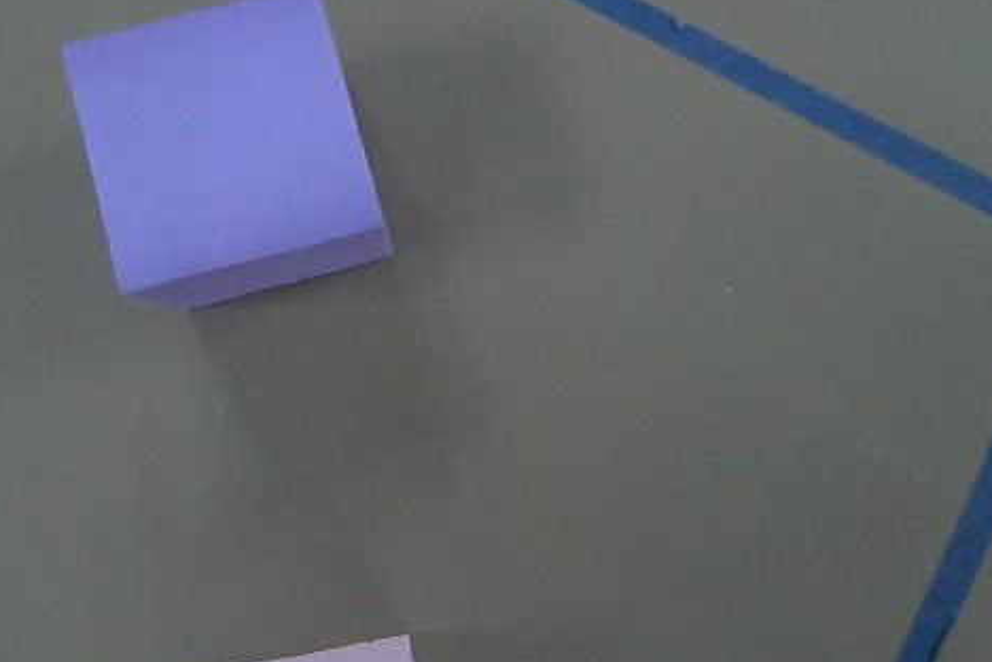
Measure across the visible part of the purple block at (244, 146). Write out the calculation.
Real span: about 5.9 cm
Endpoints: (97, 184), (353, 118)
Span in pixels = sqrt((353 - 97)^2 + (184 - 118)^2) = 264 px
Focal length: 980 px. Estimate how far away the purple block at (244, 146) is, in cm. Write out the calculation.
Distance from the camera = focal length * real span / span in pixels = 980 * 5.9 / 264 = 21.9 cm
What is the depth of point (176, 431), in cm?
27.2
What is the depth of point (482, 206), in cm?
28.0
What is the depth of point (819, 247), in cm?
27.8
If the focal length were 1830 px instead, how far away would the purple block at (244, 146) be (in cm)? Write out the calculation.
Distance from the camera = focal length * real span / span in pixels = 1830 * 5.9 / 264 = 40.9 cm
